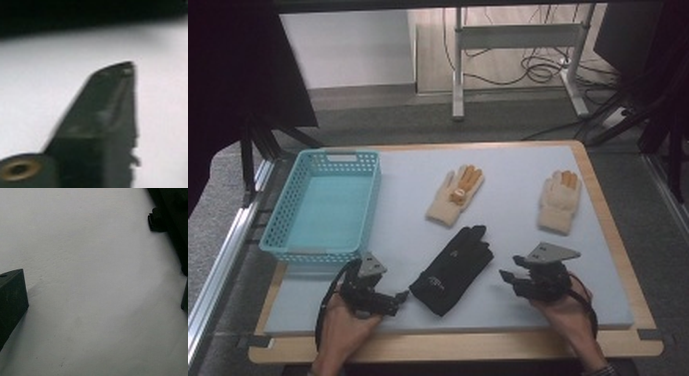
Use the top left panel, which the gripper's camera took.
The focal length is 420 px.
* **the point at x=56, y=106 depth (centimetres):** 15.3
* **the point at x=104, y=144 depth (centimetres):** 6.9
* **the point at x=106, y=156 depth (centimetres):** 7.0
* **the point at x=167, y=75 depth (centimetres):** 15.0
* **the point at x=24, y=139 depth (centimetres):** 15.0
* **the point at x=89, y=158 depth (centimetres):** 6.9
